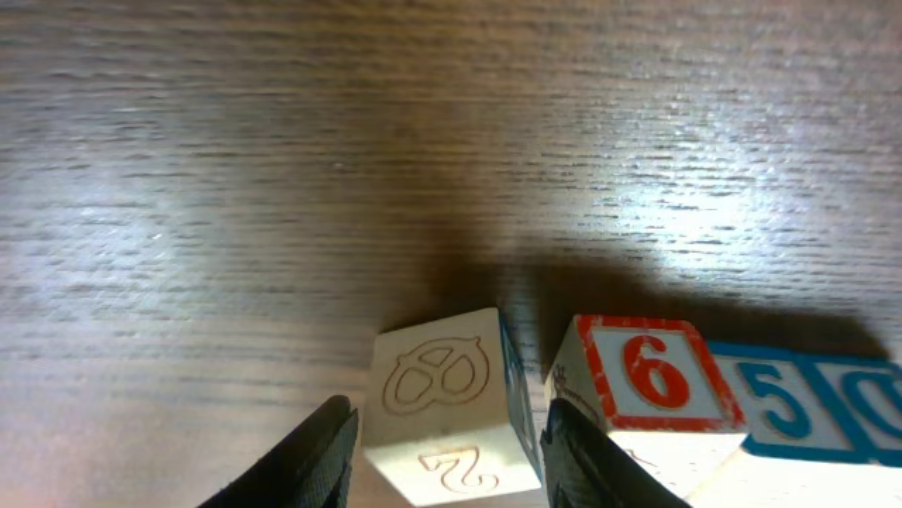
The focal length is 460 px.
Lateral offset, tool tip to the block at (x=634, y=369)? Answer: right by 3.9 cm
